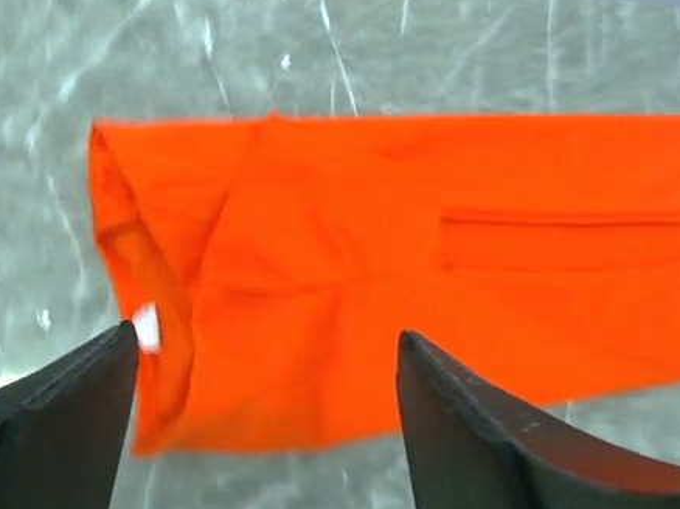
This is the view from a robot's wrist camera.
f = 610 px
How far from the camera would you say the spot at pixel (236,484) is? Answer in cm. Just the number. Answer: 36.8
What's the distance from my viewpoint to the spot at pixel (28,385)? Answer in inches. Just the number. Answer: 3.9
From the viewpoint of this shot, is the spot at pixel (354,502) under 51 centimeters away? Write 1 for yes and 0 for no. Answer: 1
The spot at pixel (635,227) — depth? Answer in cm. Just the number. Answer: 53.1
